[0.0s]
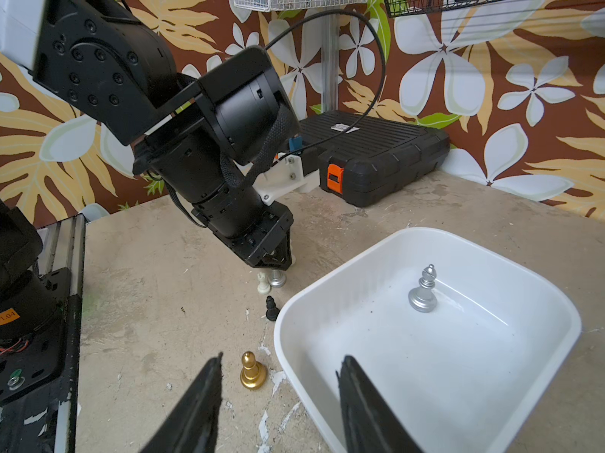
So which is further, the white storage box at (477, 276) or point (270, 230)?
The white storage box at (477, 276)

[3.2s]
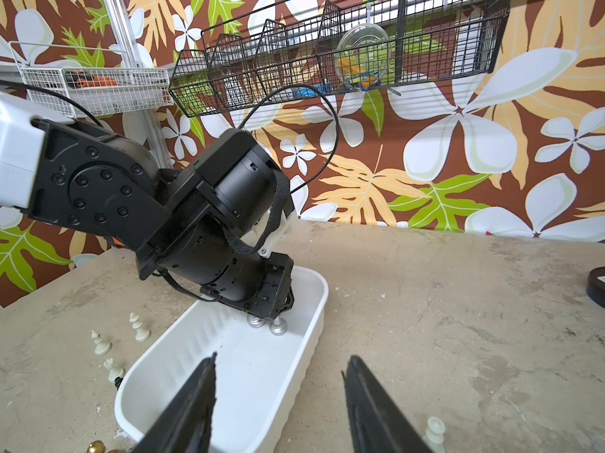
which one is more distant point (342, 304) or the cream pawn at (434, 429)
Point (342, 304)

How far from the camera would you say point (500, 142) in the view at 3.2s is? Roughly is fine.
50 centimetres

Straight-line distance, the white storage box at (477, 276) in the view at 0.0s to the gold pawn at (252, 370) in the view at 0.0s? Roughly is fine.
26 centimetres

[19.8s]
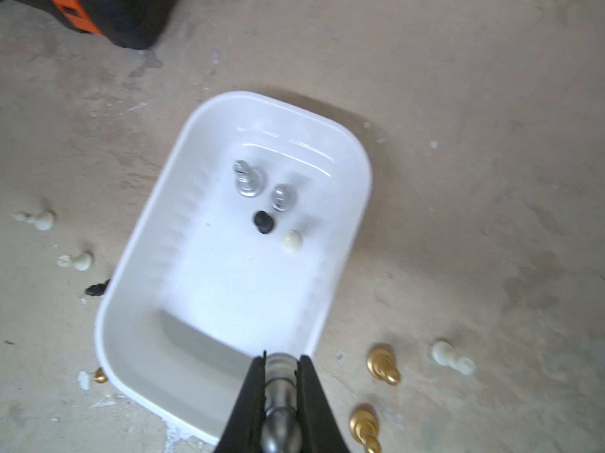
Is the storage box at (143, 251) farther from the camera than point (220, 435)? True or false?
True

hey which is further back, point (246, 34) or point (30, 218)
Point (246, 34)

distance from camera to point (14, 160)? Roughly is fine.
27 centimetres

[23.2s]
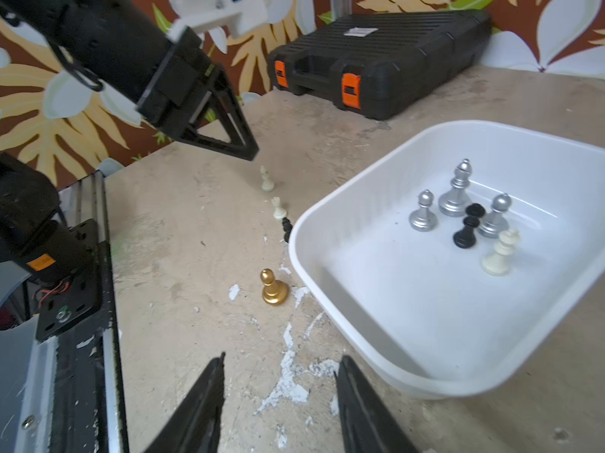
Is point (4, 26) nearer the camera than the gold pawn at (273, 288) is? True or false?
False

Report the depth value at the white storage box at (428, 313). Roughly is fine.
22 centimetres

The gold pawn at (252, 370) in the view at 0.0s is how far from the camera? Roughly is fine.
25 centimetres

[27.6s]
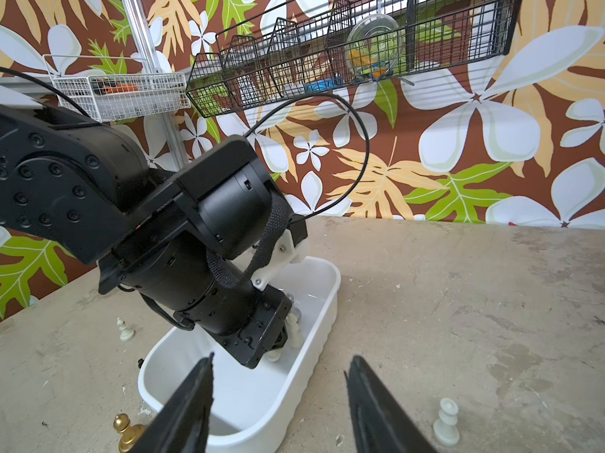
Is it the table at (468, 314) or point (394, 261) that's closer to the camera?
The table at (468, 314)

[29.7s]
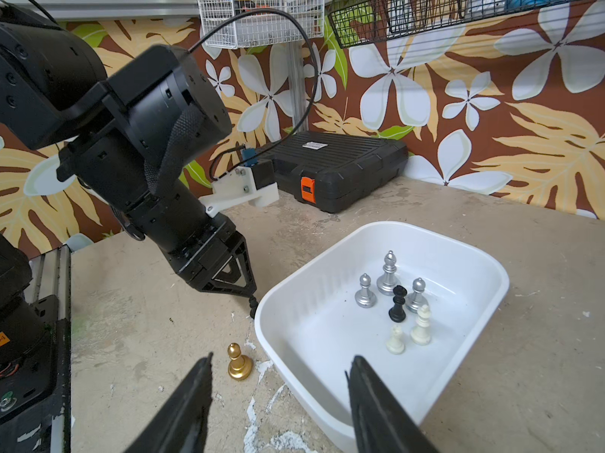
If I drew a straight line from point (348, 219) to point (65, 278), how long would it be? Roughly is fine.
55 centimetres

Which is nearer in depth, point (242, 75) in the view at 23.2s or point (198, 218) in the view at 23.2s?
Point (198, 218) in the view at 23.2s

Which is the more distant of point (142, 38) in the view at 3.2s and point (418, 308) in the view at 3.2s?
Point (142, 38) in the view at 3.2s

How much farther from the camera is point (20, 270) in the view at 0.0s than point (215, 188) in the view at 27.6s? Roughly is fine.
10 centimetres

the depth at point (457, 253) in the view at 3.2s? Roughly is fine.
49 centimetres

